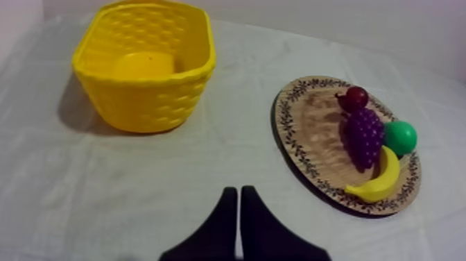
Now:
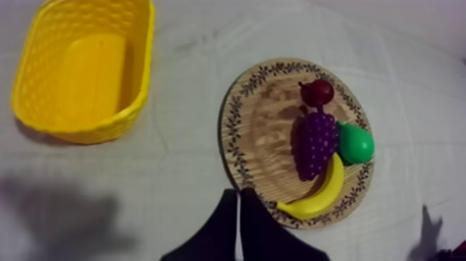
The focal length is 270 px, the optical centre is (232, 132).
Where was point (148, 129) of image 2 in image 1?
[203, 125]
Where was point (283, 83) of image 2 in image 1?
[322, 94]
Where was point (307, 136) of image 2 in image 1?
[356, 127]
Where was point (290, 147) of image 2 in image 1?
[341, 144]
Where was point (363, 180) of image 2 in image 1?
[414, 171]
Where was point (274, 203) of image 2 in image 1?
[341, 189]
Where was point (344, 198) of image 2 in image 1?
[403, 187]
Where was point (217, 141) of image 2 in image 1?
[273, 136]
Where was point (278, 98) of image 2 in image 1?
[320, 106]
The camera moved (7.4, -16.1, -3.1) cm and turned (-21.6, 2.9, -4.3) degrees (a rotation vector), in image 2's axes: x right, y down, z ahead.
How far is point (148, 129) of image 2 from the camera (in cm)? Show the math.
Same point in image 1: (203, 125)
Lens distortion: small
Corrected for the turn = (203, 125) rotated by (21.6, -2.9, 4.3) degrees = (191, 14)
Parallax in y = 14 − 129 = -115 px
Pixels from centre = 14 − 132 = -118 px
Depth = (focal length × move down − pixels from centre × move ahead) / parallax = (270 × (-16.1) − (-118) × (-3.1)) / (-115) = (-4347 − 365.8) / (-115) = -4712.8 / (-115) = 41.0 cm
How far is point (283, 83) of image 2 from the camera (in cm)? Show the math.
Same point in image 1: (322, 94)
Lens distortion: small
Corrected for the turn = (322, 94) rotated by (21.6, -2.9, 4.3) degrees = (325, -12)
Parallax in y = -12 − 83 = -95 px
Pixels from centre = -12 − 132 = -144 px
Depth = (focal length × move down − pixels from centre × move ahead) / parallax = (270 × (-16.1) − (-144) × (-3.1)) / (-95) = (-4347 − 446.4) / (-95) = -4793.4 / (-95) = 50.5 cm
